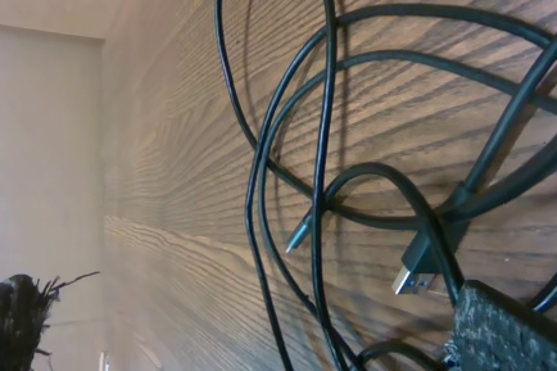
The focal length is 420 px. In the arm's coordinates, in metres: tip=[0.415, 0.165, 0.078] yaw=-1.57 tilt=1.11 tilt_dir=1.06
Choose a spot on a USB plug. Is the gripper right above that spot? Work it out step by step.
USB plug: pixel (411, 275)
Spot straight below the gripper: (488, 255)
Gap right in the image ≈ -0.024 m
Gap up in the image ≈ -0.012 m
Image right, in the arm's axes = (cos(yaw), sin(yaw)) = (cos(-1.57), sin(-1.57)) = (0.001, -1.000)
Image up, in the arm's axes = (-sin(yaw), cos(yaw)) = (1.000, 0.001)
Move = gap right × image right + gap up × image up = -0.024 × (0.001, -1.000) + (-0.012) × (1.000, 0.001) = (-0.012, 0.024) m
New position = tip + move = (0.415, 0.165) + (-0.012, 0.024) = (0.403, 0.189) m
Distance to move = √((-0.012)² + 0.024²) = 0.027 m
Lined up (within 0.02 m)? 0.027 ≥ 0.02, so no
